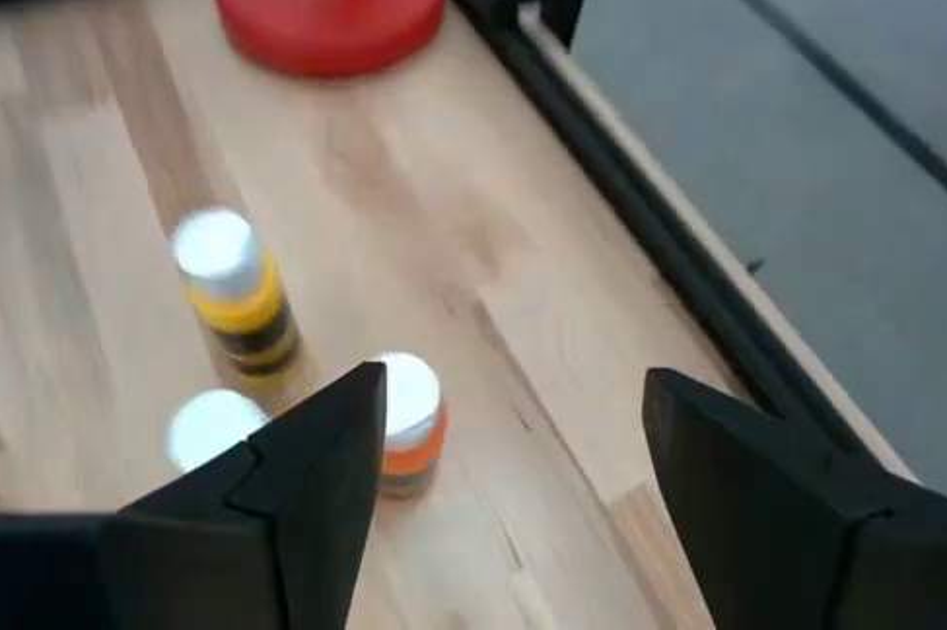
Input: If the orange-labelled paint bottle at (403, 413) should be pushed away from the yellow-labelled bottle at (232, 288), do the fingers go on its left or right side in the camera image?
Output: left
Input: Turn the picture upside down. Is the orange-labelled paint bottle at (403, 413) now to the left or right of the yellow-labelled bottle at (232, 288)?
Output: left
